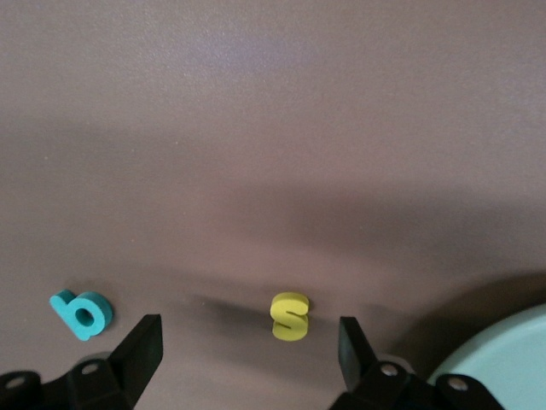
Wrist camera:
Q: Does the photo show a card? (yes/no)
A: no
Q: The point at (516,381) is how far from the camera, in cm?
A: 17.1
Q: From this vantage point, how far off is the brown worktop seen at (274,128), in cm?
A: 16.0
